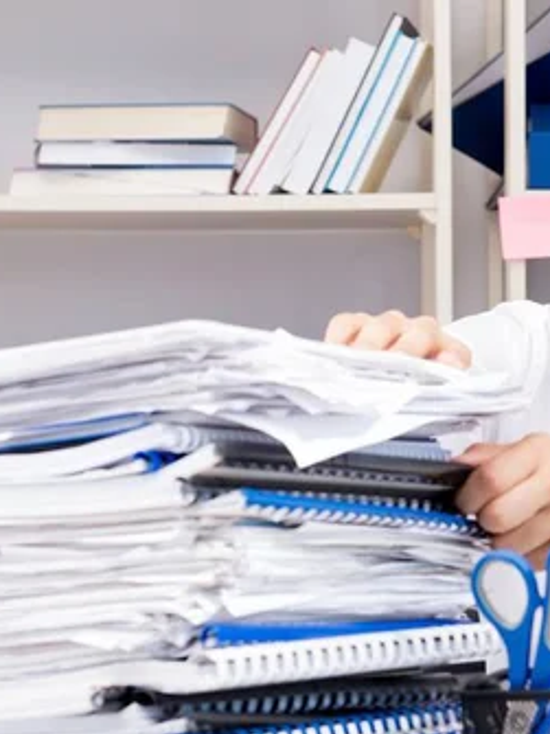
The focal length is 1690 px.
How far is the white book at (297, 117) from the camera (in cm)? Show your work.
Edges: (341, 54), (260, 194)
Physical span ~ 23.3 cm
Apparent span = sqrt((341 - 260)**2 + (194 - 54)**2) = 162 px
Distance = focal length * physical span / apparent span = 1690 * 23.3 / 162 = 243.1 cm
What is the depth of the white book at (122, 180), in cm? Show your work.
Edges: (9, 182), (232, 182)
Physical span ~ 31.8 cm
Apparent span = 232 - 9 = 223 px
Distance = focal length * physical span / apparent span = 1690 * 31.8 / 223 = 241.0 cm
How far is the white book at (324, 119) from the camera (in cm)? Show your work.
Edges: (364, 42), (293, 193)
Physical span ~ 24.1 cm
Apparent span = sqrt((364 - 293)**2 + (193 - 42)**2) = 167 px
Distance = focal length * physical span / apparent span = 1690 * 24.1 / 167 = 243.9 cm
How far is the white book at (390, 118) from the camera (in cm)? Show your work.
Edges: (430, 44), (360, 193)
Physical span ~ 23.9 cm
Apparent span = sqrt((430 - 360)**2 + (193 - 44)**2) = 165 px
Distance = focal length * physical span / apparent span = 1690 * 23.9 / 165 = 244.8 cm
